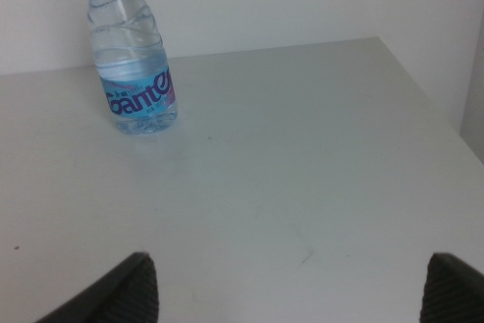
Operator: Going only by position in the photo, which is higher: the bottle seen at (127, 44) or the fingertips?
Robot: the bottle seen at (127, 44)
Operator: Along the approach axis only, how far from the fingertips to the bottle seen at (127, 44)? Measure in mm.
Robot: 318 millimeters
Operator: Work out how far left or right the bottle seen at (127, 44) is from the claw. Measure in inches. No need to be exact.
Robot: left 5 inches
